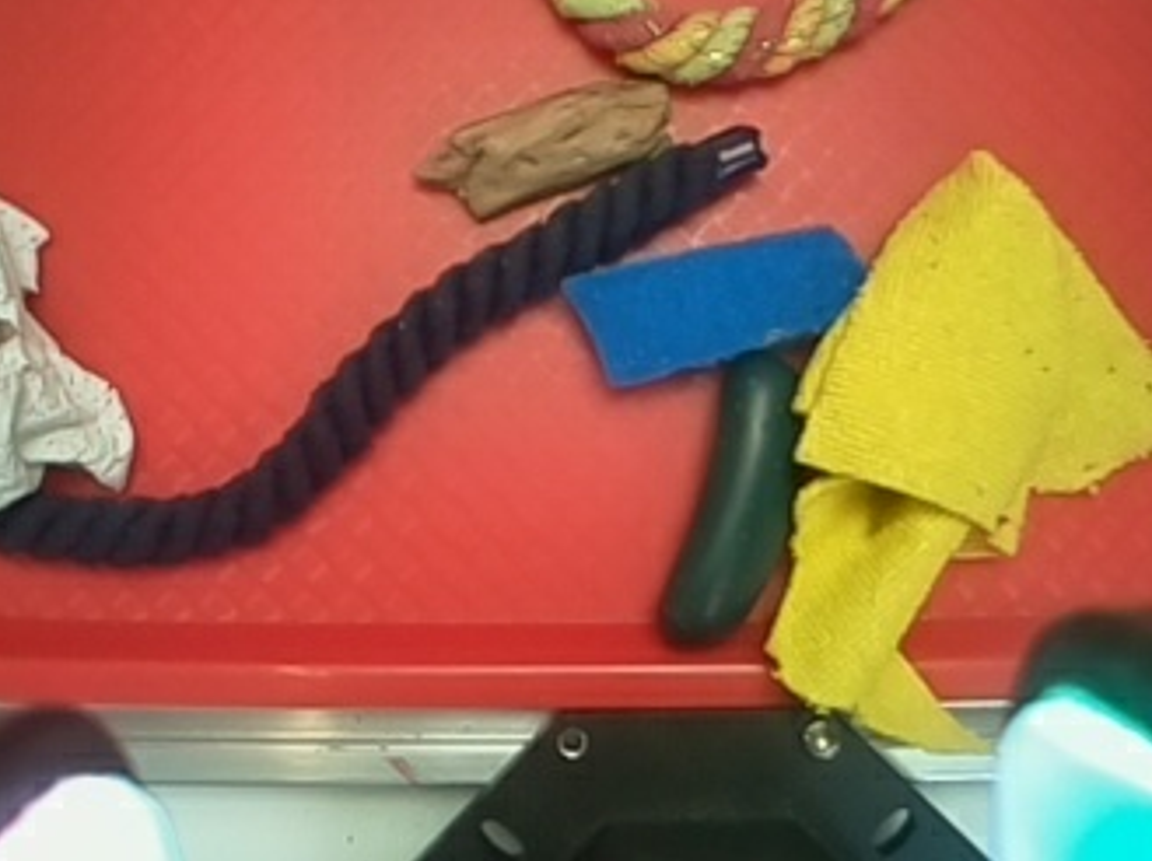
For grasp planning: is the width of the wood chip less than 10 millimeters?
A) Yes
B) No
B) No
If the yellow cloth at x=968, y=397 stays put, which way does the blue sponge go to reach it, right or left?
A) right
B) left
A) right
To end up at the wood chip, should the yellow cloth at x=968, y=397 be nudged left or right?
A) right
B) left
B) left
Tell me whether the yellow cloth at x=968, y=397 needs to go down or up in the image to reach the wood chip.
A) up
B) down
A) up
